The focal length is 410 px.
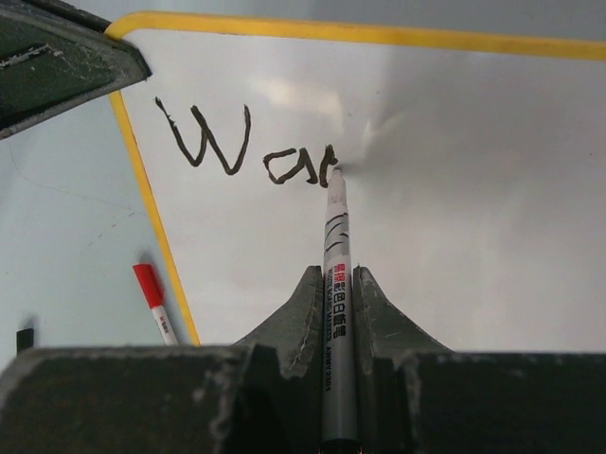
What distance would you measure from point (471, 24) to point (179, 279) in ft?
1.14

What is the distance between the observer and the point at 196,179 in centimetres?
21.8

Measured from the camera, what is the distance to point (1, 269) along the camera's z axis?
0.40 metres

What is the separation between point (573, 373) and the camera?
1.22 inches

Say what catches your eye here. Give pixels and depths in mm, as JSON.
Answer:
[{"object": "grey marker", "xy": [336, 274], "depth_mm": 124}, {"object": "board", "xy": [505, 208], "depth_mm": 198}]

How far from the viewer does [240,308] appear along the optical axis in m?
0.28

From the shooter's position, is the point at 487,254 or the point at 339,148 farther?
the point at 487,254

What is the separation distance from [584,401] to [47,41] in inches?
7.96

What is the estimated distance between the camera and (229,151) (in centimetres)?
20.4

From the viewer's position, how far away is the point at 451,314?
253 millimetres

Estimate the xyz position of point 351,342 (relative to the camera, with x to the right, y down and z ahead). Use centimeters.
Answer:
(1.0, 2.3, 7.9)

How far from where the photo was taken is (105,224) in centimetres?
39.0

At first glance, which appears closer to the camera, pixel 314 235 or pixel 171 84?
pixel 171 84

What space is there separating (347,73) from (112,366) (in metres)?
0.16

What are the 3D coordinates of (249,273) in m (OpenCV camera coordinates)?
(-0.033, 0.029, 0.258)

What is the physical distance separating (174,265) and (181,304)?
0.04 meters

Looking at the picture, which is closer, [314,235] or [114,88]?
[114,88]

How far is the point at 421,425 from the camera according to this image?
1.18 inches
